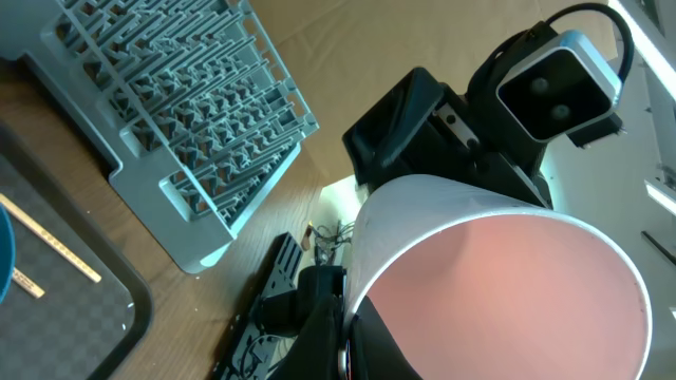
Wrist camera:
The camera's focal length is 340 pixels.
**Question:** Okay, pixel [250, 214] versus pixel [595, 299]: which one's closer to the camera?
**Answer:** Pixel [595, 299]

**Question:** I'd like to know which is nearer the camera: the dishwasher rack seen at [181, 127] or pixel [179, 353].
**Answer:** Pixel [179, 353]

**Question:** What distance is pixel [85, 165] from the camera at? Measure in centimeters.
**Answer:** 39.8 cm

